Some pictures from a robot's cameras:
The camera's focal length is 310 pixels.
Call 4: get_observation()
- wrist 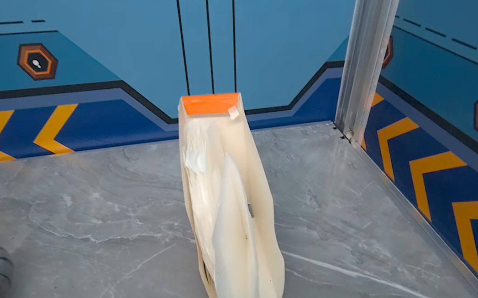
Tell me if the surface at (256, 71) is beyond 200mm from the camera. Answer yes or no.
yes
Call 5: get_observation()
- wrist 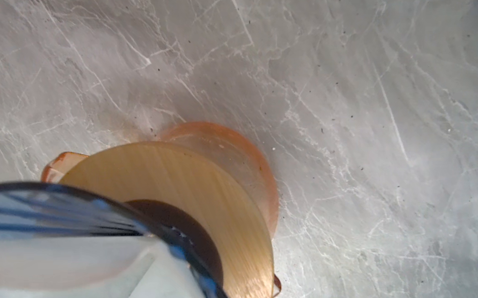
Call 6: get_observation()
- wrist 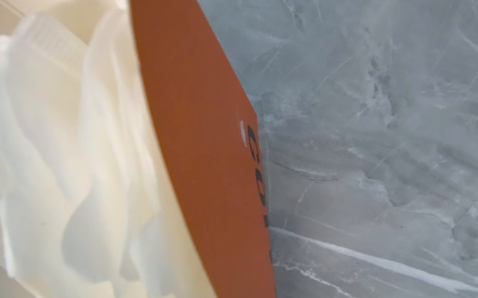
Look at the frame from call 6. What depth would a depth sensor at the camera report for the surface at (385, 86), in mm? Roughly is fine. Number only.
174
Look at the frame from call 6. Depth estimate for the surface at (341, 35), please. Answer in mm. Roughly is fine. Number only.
184
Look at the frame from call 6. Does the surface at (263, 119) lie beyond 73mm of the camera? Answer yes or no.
yes
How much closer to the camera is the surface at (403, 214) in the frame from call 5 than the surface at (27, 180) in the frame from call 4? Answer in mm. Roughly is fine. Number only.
194
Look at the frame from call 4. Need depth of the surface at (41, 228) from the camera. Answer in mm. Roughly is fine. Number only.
333
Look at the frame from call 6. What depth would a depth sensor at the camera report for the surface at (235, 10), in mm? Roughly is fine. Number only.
198
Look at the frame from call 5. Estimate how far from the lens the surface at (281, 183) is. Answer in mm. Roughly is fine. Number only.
214
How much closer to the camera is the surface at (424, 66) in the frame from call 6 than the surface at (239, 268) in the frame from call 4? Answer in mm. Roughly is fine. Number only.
29
